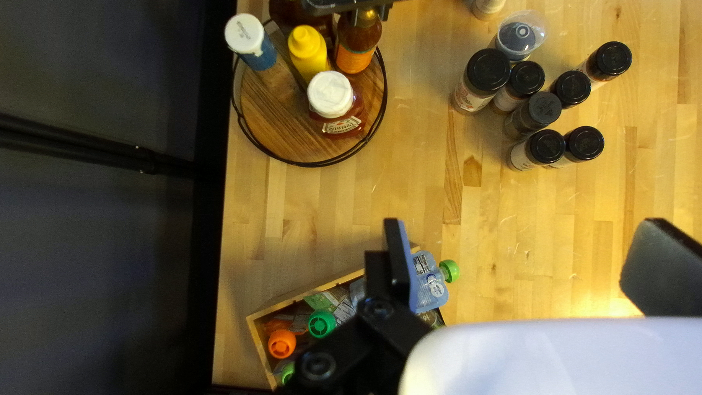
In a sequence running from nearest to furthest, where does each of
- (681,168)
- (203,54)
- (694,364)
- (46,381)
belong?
(694,364) → (46,381) → (681,168) → (203,54)

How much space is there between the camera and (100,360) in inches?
23.90

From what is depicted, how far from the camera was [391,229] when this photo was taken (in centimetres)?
13.5

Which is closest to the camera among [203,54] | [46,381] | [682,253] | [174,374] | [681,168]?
[682,253]

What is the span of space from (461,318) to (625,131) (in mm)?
378

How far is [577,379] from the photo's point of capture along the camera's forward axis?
0.224ft

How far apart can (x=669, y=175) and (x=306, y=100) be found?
55.5 cm

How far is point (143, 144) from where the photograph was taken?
0.711 meters

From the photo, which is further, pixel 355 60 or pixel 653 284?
pixel 355 60

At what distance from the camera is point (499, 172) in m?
0.626

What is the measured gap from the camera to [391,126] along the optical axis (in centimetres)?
64.4

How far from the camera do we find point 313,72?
0.531 metres

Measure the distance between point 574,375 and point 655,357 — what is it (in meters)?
0.017

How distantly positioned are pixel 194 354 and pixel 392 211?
575 millimetres

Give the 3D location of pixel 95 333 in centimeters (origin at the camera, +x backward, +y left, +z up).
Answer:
(-59.6, 38.3, -20.4)

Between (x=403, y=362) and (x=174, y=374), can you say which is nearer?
(x=403, y=362)

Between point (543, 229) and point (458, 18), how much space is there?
14.02 inches

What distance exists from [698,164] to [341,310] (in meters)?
0.572

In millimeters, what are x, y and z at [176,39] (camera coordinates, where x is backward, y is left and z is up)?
(-791, 343, 310)

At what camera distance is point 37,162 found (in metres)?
0.501

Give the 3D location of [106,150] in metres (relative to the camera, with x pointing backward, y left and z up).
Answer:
(-0.614, 0.374, 0.071)

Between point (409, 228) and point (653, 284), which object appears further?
point (409, 228)

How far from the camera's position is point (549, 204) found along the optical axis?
0.617 meters
